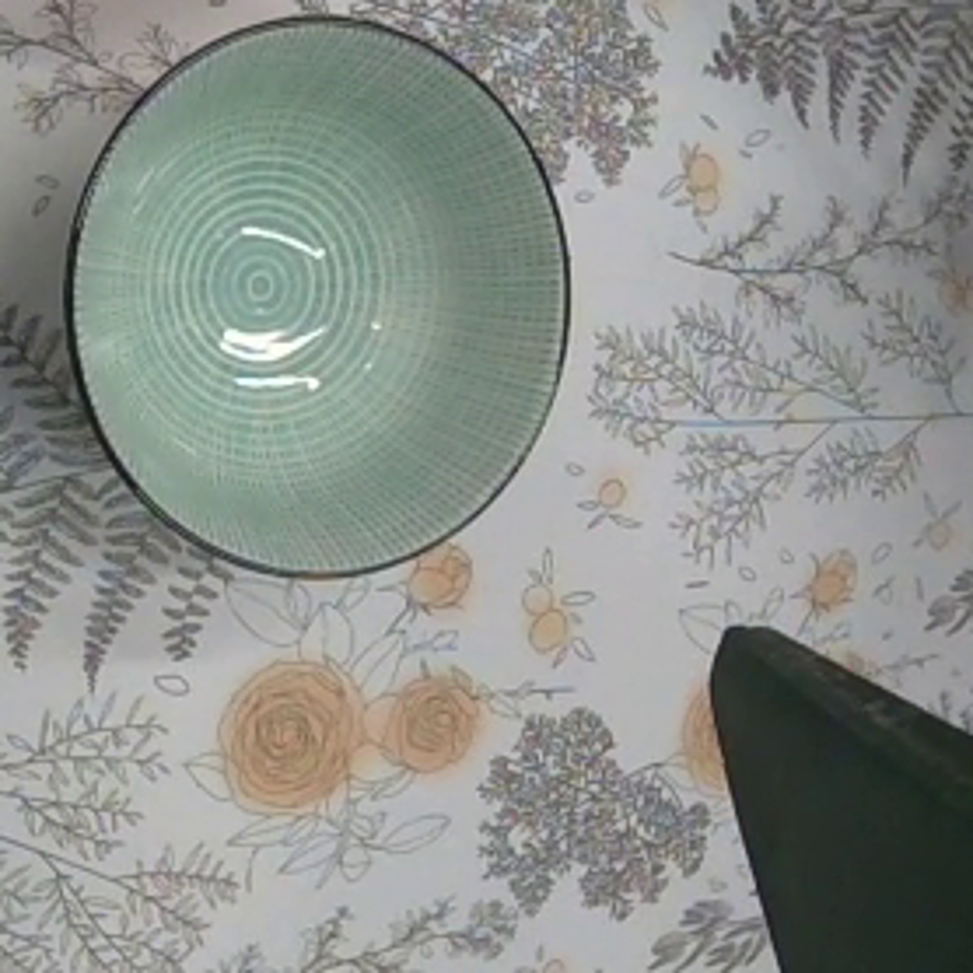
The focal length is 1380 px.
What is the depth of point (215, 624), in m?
0.338
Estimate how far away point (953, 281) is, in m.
0.430
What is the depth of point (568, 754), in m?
0.388
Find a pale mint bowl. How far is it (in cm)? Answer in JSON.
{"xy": [316, 246], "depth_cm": 31.9}
